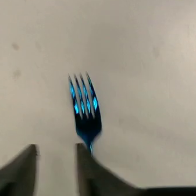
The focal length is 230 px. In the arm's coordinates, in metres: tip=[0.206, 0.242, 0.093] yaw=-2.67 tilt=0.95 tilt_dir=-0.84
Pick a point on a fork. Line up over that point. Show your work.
Fork: pixel (83, 112)
Where the gripper would land: (83, 142)
Offset right in the picture: about 0.002 m
Offset up in the picture: about 0.027 m
Picture right, in the arm's axes = (cos(yaw), sin(yaw)) = (cos(-2.67), sin(-2.67)) = (-0.891, -0.454)
Picture up, in the arm's axes = (-sin(yaw), cos(yaw)) = (0.454, -0.891)
Move = offset right * picture right + offset up * picture up = 0.002 * (-0.891, -0.454) + 0.027 * (0.454, -0.891) = (0.010, -0.025) m
New position = tip + move = (0.206, 0.242) + (0.010, -0.025) = (0.216, 0.217) m
Distance to move = sqrt(0.010^2 + (-0.025)^2) = 0.027 m
Lined up already (within 0.02 m)? 0.027 >= 0.02, so no
